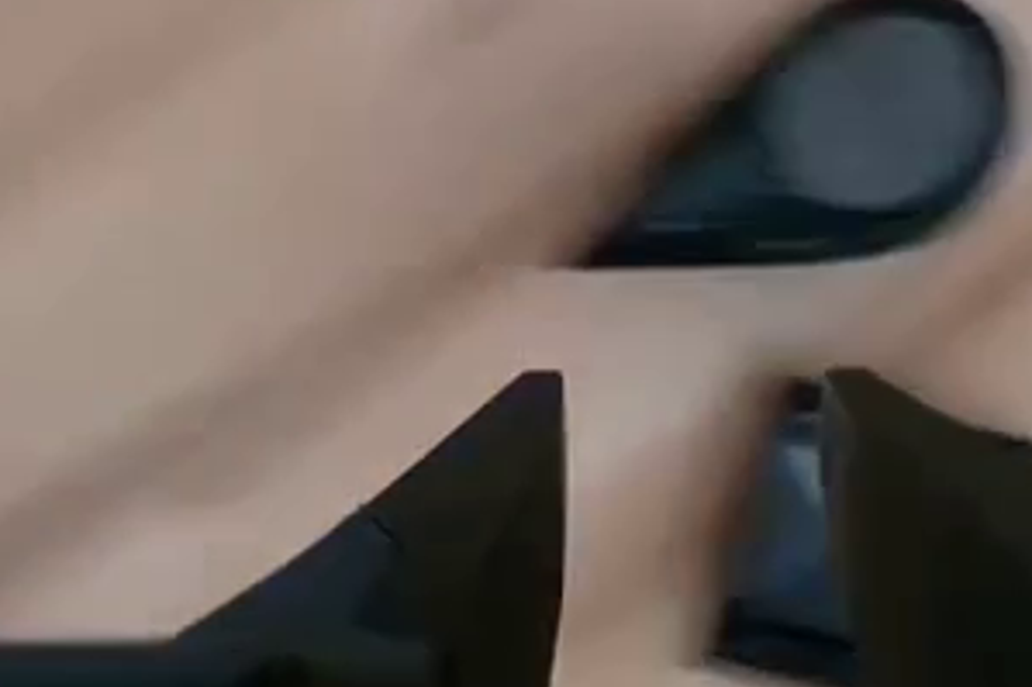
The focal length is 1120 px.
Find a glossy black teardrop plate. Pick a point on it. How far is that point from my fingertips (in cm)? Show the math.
Where the fingertips would meet: at (702, 431), depth ≈ 11.0 cm
Glossy black teardrop plate: at (840, 157), depth ≈ 21.4 cm
Ahead = object depth - fingertip depth = 21.4 - 11.0 = 10.4 cm
Right of the fingertips ≈ 3.6 cm
Down from the fingertips ≈ -3.4 cm
Straight-line distance = sqrt(ahead^2 + right^2 + down^2) = sqrt(10.4^2 + 3.6^2 + (-3.4)^2) = 11.5 cm
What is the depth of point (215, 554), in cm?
22.9
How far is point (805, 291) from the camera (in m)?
0.230
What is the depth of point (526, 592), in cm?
7.9
